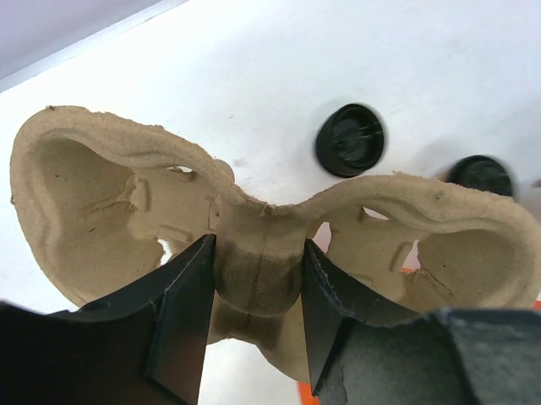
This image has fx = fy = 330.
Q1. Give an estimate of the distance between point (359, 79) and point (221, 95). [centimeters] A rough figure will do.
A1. 21

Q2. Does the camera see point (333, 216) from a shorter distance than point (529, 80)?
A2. yes

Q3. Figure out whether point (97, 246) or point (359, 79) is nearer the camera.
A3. point (97, 246)

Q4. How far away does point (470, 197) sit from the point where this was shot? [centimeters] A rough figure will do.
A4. 11

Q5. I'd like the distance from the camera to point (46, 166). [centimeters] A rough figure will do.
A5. 13

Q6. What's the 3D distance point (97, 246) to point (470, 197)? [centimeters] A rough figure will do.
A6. 16

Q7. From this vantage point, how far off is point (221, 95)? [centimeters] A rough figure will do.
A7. 50

